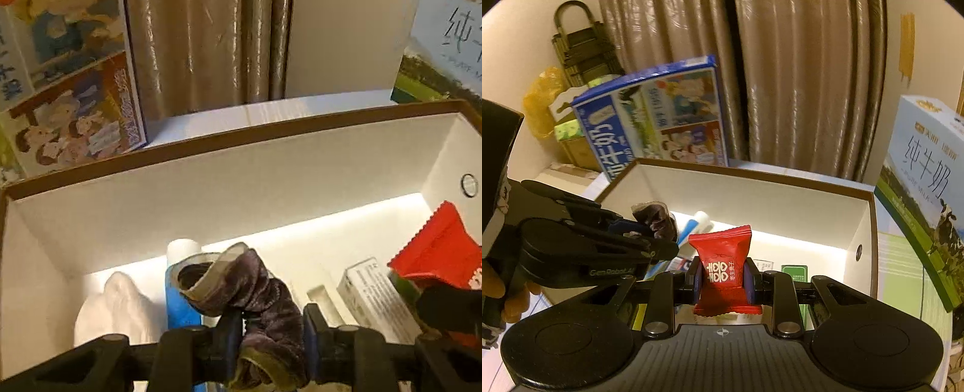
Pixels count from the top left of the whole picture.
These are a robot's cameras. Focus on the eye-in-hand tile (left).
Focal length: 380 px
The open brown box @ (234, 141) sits 9.1 inches from the camera.
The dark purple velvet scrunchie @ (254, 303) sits 5.4 inches from the camera.
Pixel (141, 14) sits 43.9 inches from the camera.
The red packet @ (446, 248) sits 5.4 inches from the camera.
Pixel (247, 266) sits 5.4 inches from the camera.
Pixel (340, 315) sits 9.5 inches from the camera.
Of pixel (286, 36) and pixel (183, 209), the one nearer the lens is pixel (183, 209).
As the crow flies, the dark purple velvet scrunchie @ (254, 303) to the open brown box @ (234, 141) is 4.7 inches.
